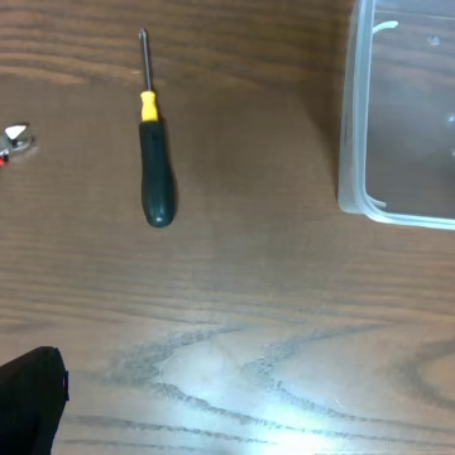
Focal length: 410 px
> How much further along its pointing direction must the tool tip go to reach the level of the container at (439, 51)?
0.28 m forward.
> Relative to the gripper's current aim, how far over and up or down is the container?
That's 0.14 m right and 0.06 m up.
